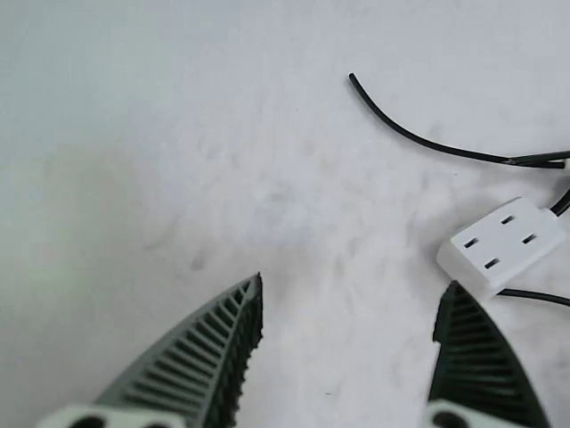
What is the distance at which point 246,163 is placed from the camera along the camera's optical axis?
0.193 m

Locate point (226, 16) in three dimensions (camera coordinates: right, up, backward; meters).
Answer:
(-0.027, 0.104, -0.220)

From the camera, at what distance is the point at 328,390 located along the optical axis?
0.161 m

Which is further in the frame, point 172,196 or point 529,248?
point 172,196

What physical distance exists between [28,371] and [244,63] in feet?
0.564

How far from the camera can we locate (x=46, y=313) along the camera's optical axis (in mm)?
176

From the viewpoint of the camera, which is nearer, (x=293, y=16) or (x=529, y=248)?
(x=529, y=248)

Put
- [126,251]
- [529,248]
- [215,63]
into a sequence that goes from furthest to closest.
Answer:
[215,63] > [126,251] > [529,248]

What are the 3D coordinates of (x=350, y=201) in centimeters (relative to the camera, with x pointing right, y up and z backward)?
(3.4, 0.4, -18.5)

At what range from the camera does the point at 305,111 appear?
0.657ft

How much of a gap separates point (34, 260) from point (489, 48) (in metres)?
0.241

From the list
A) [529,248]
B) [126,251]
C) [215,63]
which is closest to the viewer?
[529,248]

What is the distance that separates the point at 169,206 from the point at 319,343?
0.297 feet

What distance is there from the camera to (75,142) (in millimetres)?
201

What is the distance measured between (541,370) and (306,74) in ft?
0.546

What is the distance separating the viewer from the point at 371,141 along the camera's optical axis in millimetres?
194

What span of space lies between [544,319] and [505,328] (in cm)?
1.7

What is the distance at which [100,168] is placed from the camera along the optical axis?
7.73 inches

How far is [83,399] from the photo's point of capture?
0.537 ft

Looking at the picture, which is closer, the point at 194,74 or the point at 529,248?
the point at 529,248

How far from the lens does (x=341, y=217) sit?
183 millimetres

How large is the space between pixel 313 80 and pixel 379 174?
0.195 ft

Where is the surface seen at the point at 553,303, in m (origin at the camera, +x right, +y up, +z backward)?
(0.115, -0.039, -0.168)
